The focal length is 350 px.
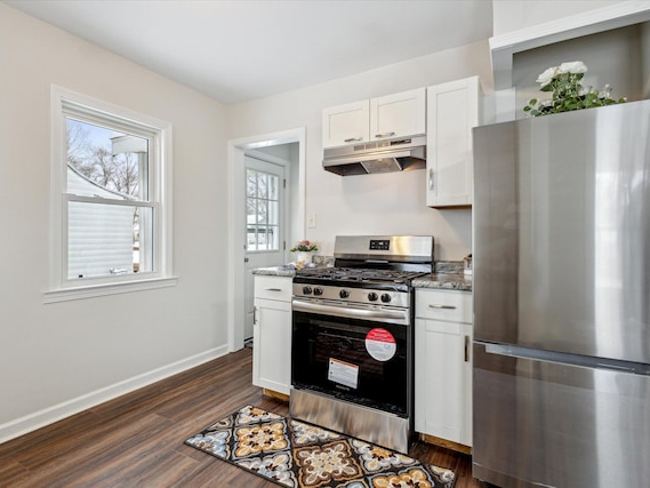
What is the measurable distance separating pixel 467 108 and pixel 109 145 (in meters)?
2.62

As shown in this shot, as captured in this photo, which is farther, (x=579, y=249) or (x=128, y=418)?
(x=128, y=418)

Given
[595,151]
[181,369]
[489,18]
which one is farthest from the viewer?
[181,369]

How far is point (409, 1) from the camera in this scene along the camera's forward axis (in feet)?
6.69

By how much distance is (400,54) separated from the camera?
2.62 meters

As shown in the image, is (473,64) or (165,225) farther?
(165,225)

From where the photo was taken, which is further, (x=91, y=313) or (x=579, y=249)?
(x=91, y=313)

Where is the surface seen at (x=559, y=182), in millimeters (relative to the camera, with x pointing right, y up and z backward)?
(978, 258, -1451)

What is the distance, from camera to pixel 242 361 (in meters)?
3.36

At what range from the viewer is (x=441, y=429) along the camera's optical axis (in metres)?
1.91

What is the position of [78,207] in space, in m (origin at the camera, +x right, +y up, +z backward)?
(-1.77, 0.26, -2.49)

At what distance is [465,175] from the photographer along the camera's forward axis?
2151 millimetres

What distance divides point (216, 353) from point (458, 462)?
7.98 ft

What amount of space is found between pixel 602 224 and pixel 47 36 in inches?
129

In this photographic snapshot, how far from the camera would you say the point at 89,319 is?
2495 millimetres

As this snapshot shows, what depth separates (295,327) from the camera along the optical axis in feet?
7.57

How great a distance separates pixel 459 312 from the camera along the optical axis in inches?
72.9

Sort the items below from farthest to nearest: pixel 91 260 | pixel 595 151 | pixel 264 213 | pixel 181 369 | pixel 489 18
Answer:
pixel 264 213, pixel 181 369, pixel 91 260, pixel 489 18, pixel 595 151

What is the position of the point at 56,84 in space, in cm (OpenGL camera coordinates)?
(-178, 106, -231)

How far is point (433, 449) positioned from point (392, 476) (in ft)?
1.22

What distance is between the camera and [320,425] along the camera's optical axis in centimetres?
219

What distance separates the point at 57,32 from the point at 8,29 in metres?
0.29

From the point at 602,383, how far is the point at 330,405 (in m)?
1.39
